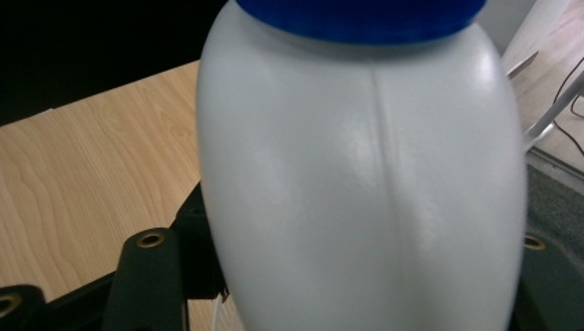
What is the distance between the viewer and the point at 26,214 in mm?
332

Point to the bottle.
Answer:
(357, 179)

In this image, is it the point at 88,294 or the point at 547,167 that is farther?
the point at 547,167

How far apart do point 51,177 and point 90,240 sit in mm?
118

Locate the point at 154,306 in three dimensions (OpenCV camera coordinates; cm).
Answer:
(-2.6, 2.7, 5.6)

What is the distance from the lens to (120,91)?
0.483 metres

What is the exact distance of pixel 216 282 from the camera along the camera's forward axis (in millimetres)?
81

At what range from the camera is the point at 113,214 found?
336 millimetres

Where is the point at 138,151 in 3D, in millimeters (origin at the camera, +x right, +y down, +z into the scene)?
(-205, -19, 400)

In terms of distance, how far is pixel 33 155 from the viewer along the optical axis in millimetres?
389

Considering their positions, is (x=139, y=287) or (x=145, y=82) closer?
(x=139, y=287)

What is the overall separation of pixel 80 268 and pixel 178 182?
130 mm

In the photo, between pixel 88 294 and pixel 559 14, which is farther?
pixel 559 14

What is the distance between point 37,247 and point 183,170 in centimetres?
16.6

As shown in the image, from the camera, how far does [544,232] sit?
3.330ft

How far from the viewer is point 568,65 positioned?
1711 millimetres

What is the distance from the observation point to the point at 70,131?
42.0cm

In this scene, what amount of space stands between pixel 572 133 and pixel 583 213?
468 millimetres

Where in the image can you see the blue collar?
(357, 17)
